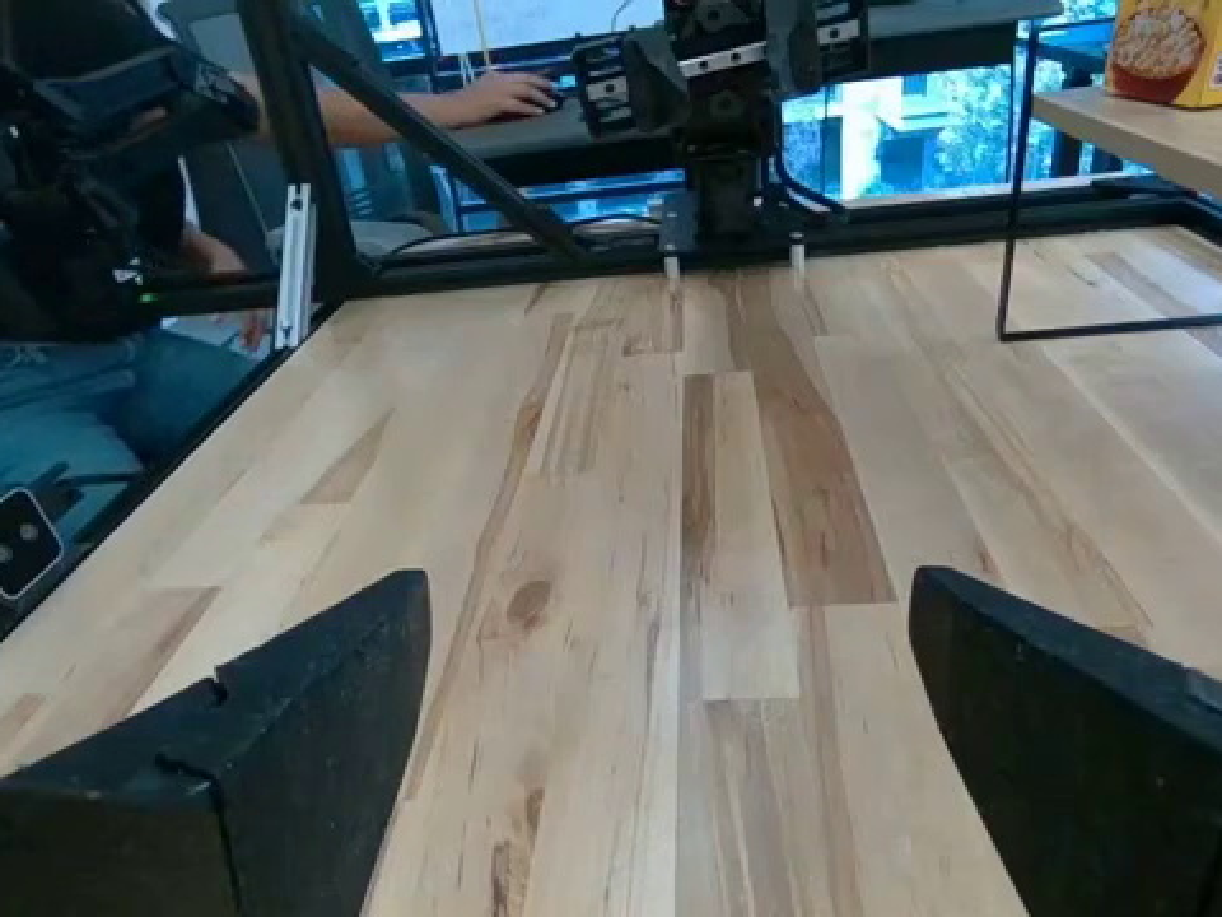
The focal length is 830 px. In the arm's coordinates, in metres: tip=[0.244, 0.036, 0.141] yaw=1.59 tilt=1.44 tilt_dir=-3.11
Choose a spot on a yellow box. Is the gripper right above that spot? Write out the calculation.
Yellow box: pixel (1192, 47)
Going straight down, the gripper lands: below the picture
Offset right in the picture: about 0.256 m
Offset up in the picture: about 0.320 m
Picture right, in the arm's axes = (cos(yaw), sin(yaw)) = (cos(1.59), sin(1.59)) = (-0.019, 1.000)
Picture up, in the arm's axes = (-sin(yaw), cos(yaw)) = (-1.000, -0.019)
Move = offset right * picture right + offset up * picture up = 0.256 * (-0.019, 1.000) + 0.320 * (-1.000, -0.019) = (-0.325, 0.250) m
Target = tip + move = (0.244, 0.036) + (-0.325, 0.250) = (-0.081, 0.286) m
Distance to move = sqrt((-0.325)^2 + 0.250^2) = 0.410 m
Lined up (within 0.02 m)? 0.410 >= 0.02, so no
